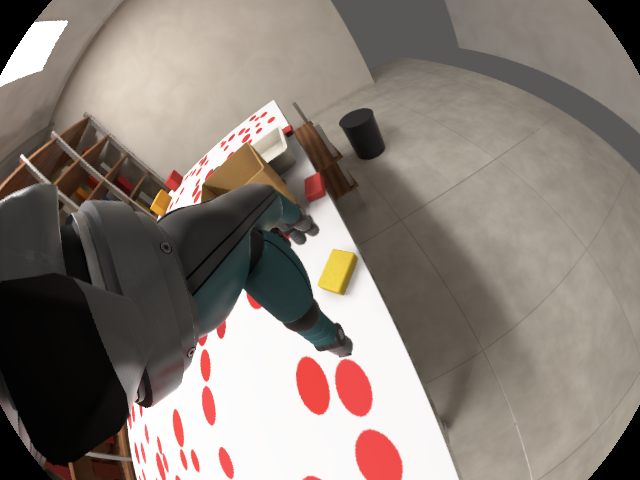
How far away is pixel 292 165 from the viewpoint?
0.484 m

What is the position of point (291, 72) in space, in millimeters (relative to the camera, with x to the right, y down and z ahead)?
(-331, -1945, 1981)

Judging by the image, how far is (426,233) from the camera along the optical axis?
103.6 centimetres

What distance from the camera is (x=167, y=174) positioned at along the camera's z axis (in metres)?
2.373

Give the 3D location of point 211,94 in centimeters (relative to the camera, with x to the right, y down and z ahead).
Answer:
(-125.0, -167.6, 188.6)

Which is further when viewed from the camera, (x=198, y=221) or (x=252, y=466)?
(x=252, y=466)

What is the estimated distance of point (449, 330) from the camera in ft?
2.477

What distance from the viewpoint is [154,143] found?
6.583ft

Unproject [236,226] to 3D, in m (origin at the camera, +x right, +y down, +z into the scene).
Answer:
(-0.031, -0.005, 0.077)

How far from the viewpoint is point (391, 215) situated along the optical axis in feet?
3.935

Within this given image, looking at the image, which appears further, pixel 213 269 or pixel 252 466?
pixel 252 466

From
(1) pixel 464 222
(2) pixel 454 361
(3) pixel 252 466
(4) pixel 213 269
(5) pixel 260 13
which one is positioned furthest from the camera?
(5) pixel 260 13

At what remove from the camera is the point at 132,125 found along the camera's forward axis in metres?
1.704

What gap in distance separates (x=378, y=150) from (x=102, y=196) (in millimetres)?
3446

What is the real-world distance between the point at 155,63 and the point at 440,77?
3.248m

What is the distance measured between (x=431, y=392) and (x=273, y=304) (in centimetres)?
94.9

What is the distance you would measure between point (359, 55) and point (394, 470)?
3.145 meters

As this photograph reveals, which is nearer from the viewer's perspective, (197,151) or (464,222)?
(464,222)

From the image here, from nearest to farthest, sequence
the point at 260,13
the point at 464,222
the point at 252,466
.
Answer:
the point at 252,466, the point at 464,222, the point at 260,13

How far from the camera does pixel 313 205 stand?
381 mm

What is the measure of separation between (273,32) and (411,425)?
2893mm

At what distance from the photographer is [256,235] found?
3.52 inches

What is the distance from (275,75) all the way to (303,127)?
1.268 metres
